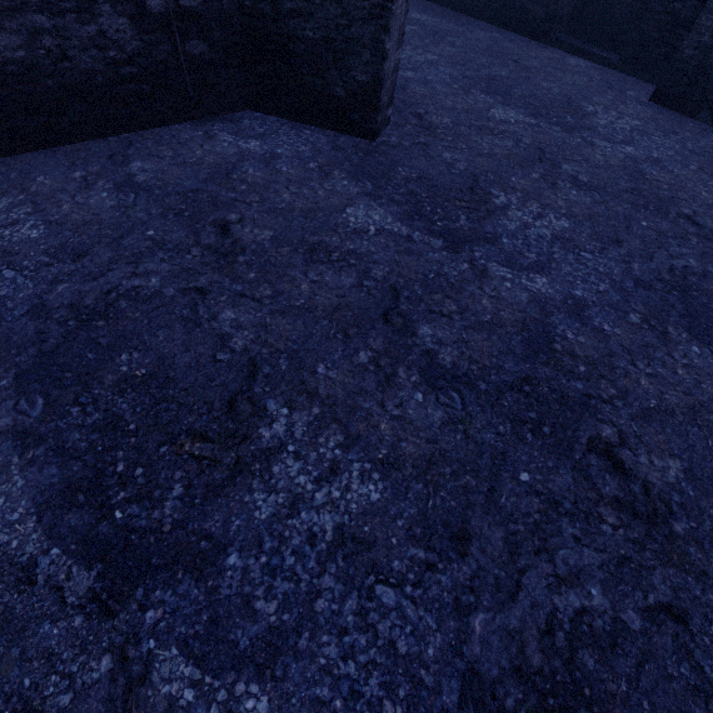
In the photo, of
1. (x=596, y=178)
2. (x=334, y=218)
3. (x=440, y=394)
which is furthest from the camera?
(x=596, y=178)

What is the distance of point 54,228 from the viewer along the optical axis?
3226 mm

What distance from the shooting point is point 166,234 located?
130 inches

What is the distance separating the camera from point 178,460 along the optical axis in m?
2.18

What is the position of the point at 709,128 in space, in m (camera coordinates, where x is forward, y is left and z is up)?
(5.82, -5.13, 3.32)

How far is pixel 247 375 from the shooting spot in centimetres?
255

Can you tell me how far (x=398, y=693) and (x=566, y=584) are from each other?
0.95 m

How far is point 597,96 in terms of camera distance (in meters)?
6.21

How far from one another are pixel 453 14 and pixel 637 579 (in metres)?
10.8

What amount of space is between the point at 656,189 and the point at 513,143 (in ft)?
5.51

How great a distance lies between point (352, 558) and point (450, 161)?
13.8 ft

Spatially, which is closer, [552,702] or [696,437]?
[552,702]

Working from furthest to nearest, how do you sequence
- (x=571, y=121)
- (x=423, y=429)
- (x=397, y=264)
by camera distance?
(x=571, y=121) > (x=397, y=264) > (x=423, y=429)

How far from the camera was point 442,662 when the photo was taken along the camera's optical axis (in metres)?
1.76

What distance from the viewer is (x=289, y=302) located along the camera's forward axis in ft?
9.73

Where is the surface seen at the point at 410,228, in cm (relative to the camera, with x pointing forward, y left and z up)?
(367, -50, 118)

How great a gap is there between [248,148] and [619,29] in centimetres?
738

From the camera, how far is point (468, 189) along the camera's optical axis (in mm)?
4177

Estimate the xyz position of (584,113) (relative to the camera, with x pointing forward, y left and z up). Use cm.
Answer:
(575, -329, 352)

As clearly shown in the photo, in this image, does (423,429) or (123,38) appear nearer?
(423,429)

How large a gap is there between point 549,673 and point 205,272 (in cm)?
314

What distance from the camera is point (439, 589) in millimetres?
1928

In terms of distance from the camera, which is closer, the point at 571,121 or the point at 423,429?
the point at 423,429
